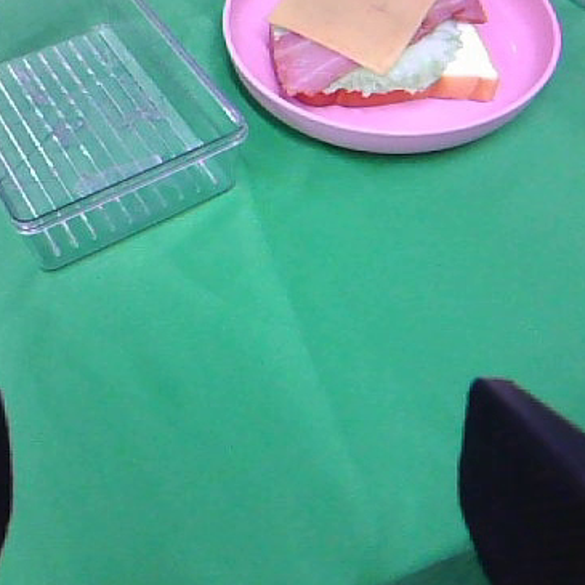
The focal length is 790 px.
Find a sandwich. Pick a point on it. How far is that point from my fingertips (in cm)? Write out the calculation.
Where the fingertips would meet: pixel (232, 438), depth ~ 12.1 cm
Sandwich: pixel (361, 34), depth ~ 49.1 cm
Forward = object depth - fingertip depth = 49.1 - 12.1 = 37.0 cm
Right of the fingertips ~ 8.0 cm
Down from the fingertips ~ -15.4 cm
Total distance = sqrt(forward**2 + right**2 + down**2) = sqrt(37.0**2 + 8.0**2 + (-15.4)**2) = 40.9 cm
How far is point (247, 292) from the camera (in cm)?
41.7
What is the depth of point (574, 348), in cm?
39.5
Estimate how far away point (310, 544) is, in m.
0.339
